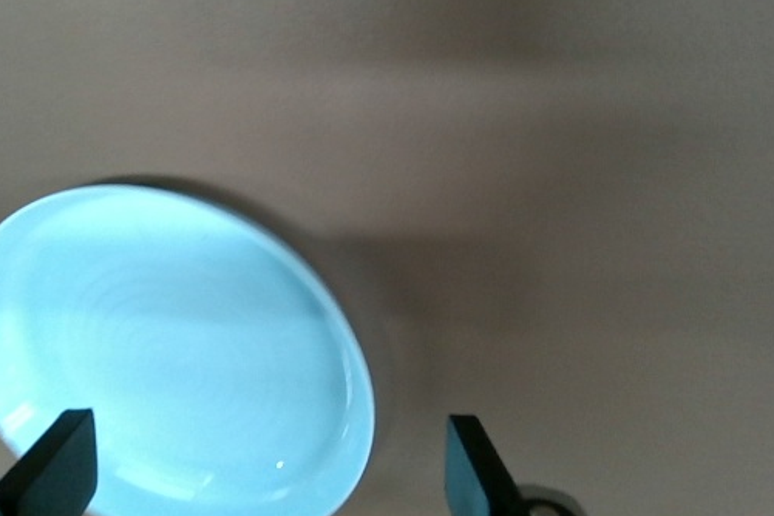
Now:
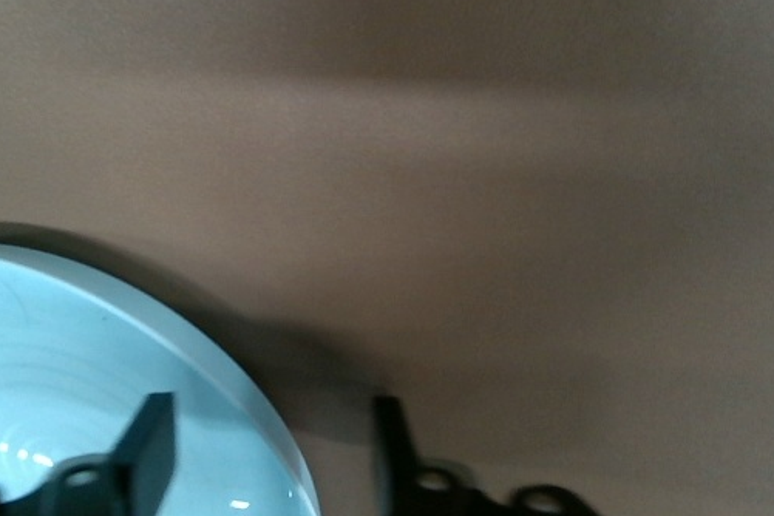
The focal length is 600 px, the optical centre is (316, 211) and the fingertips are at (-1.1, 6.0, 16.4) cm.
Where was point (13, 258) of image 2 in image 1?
[156, 190]
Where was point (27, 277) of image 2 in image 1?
[161, 211]
